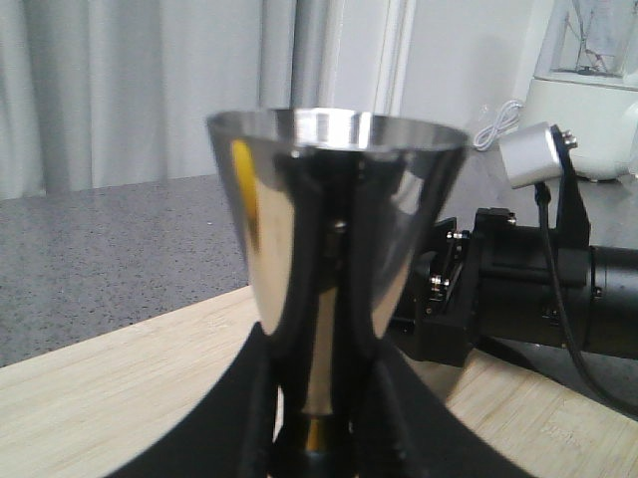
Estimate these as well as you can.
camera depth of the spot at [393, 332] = 25.8 cm
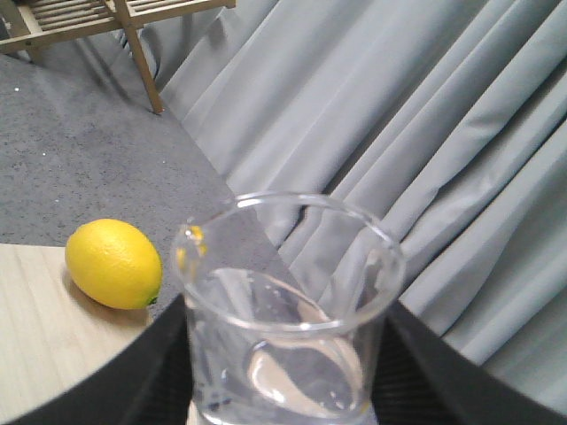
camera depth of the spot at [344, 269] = 11.0 cm
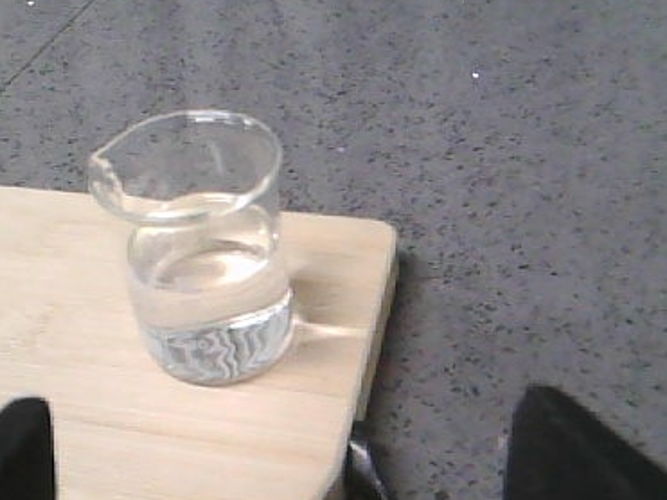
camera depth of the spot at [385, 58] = 41.6 cm
